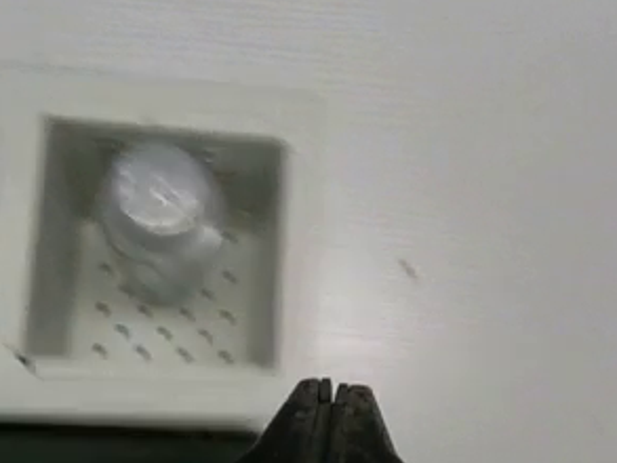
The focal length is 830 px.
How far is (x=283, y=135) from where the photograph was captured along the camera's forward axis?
26.8cm

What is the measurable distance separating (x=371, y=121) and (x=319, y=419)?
0.308m

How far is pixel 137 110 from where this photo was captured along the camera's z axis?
26.3 centimetres

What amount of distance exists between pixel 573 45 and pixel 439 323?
0.168 m

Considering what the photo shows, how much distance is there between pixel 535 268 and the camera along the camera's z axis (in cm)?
41.2

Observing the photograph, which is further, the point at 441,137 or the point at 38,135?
the point at 441,137

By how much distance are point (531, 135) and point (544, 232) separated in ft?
0.167

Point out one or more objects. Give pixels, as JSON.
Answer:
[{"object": "tiny clear bottle", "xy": [158, 219]}]

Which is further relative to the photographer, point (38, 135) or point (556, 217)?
point (556, 217)

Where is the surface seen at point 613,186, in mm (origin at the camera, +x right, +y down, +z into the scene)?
(161, -24, 428)

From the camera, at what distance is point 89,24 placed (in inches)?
15.93

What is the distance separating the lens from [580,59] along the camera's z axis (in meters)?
0.440

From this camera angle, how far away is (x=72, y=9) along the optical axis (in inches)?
15.94

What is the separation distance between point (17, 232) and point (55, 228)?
3.1 centimetres

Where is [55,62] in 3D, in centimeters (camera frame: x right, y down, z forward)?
(-11.6, -7.7, 39.9)

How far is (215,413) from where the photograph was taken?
247mm

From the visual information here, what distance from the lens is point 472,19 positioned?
17.11 inches
